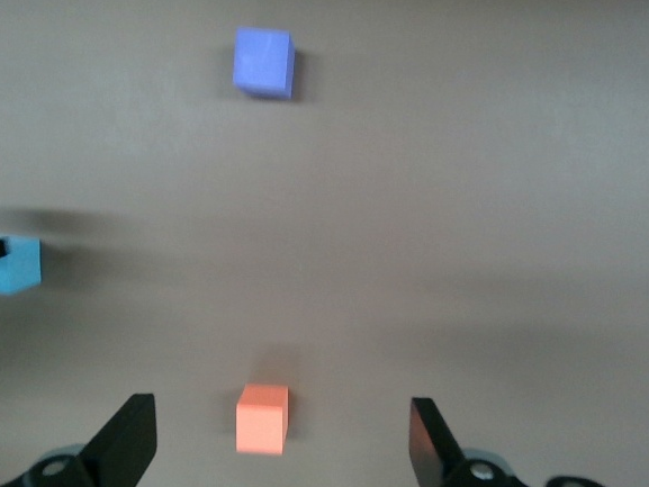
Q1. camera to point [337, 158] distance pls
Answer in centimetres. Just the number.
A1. 55.5

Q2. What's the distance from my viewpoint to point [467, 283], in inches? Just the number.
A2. 22.8

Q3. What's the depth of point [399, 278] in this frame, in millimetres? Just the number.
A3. 580

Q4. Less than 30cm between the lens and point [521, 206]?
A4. no

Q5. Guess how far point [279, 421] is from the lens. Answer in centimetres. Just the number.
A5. 55.9

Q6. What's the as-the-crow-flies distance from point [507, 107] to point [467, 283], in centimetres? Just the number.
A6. 22.8

